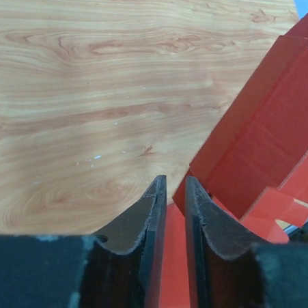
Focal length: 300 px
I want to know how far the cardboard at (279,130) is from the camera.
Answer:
12.8 cm
